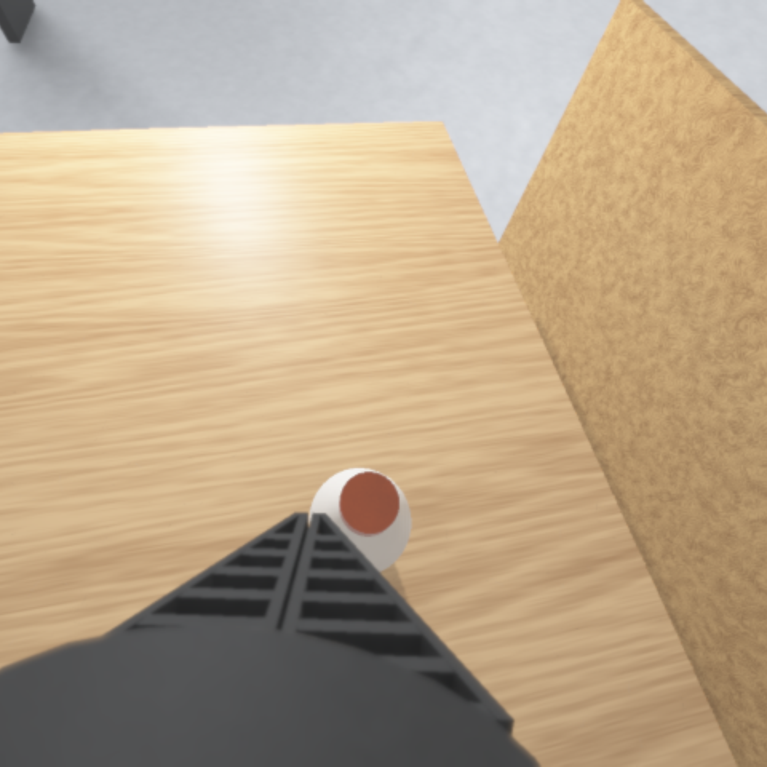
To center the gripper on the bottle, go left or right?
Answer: right
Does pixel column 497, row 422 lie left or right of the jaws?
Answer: right
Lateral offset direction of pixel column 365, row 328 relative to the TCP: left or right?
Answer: right
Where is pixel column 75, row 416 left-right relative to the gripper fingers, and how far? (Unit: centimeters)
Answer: left by 27.3
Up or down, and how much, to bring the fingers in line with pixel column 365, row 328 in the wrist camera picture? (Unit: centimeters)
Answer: up by 2.1
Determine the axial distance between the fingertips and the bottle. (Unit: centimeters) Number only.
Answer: 8.2
